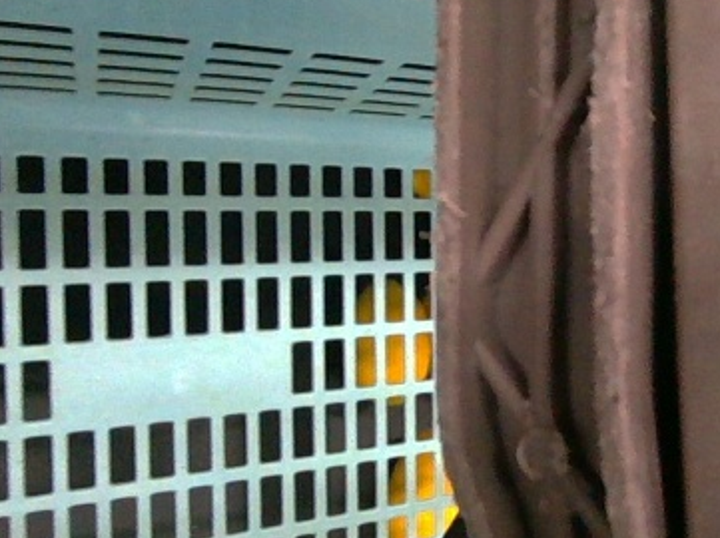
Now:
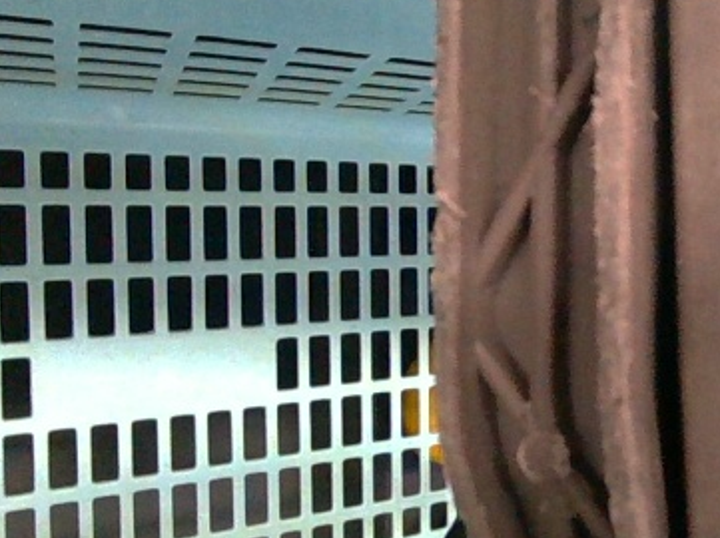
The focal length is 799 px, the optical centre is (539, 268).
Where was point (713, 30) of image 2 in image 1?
moved
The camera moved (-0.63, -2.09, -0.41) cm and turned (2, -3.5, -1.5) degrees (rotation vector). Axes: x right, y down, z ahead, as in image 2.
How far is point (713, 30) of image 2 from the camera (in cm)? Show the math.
Match in image 1: it moved, so can't triangulate
Depth ≈ 6.7 cm
